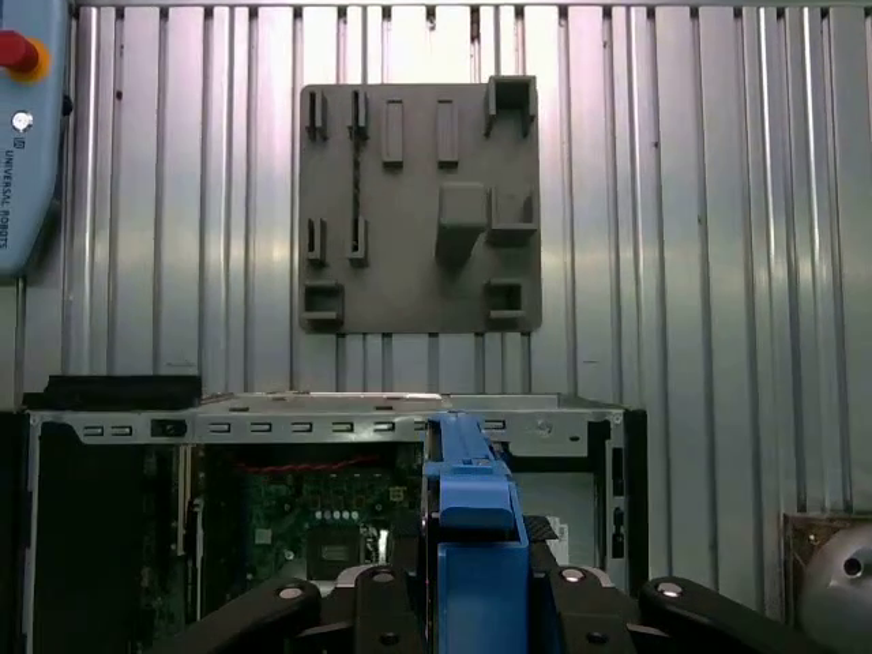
Please check if the grey holder plate @ [418, 241]'s width goes beyond 260 mm. Reply YES or NO. NO
